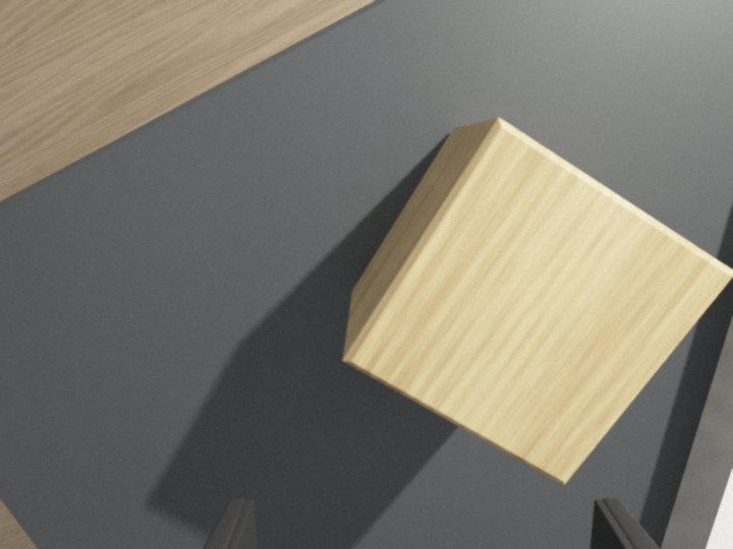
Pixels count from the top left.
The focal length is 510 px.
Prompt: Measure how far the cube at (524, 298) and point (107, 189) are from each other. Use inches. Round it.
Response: 5 inches

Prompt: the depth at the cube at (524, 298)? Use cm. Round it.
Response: 11 centimeters

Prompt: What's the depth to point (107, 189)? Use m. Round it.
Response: 0.16 meters

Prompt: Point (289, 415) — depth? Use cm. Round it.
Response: 18 centimeters

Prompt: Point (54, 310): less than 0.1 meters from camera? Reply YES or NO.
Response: NO

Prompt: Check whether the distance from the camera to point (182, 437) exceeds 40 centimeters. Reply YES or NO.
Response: NO

